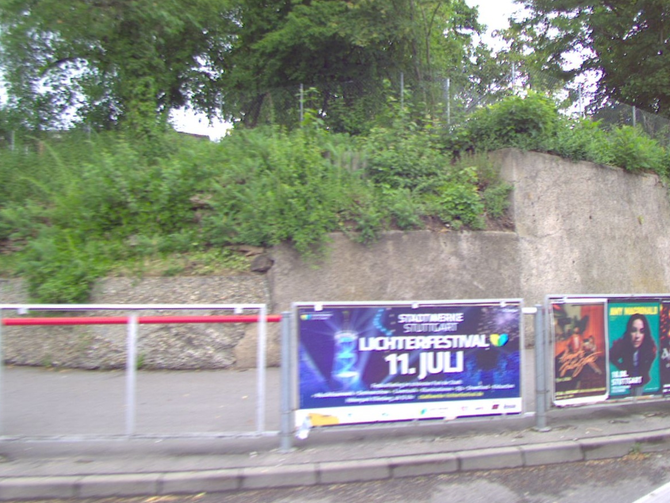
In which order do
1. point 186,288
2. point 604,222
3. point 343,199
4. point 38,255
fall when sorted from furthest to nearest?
point 604,222 → point 38,255 → point 343,199 → point 186,288

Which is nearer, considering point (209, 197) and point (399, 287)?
point (399, 287)

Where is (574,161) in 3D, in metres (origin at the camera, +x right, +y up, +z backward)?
(4.67, 1.69, -10.84)

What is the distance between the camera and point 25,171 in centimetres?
1182

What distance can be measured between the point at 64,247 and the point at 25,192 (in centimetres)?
284

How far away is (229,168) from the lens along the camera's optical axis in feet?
30.5

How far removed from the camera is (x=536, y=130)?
10078 millimetres

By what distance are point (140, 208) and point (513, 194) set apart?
6118 millimetres

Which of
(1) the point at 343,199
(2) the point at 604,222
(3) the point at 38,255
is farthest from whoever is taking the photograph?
(2) the point at 604,222

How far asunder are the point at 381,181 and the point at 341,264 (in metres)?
1.81

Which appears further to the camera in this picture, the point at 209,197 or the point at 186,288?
the point at 209,197

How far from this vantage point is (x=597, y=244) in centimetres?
1091

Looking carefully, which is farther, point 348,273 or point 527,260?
point 527,260

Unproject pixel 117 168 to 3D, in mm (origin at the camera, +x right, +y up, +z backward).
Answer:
(-3286, 1209, -8903)

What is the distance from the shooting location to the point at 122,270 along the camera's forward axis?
799 centimetres

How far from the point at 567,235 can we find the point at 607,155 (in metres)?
2.54

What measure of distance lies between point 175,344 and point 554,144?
7.57 m

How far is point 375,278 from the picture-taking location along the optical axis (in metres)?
8.08

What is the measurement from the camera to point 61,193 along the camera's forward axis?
10273mm

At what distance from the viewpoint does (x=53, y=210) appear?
30.2 ft

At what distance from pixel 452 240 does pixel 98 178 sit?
5332 mm

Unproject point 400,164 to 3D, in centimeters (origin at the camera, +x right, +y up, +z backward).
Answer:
(105, 132, -898)

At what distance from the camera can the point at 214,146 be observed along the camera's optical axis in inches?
370
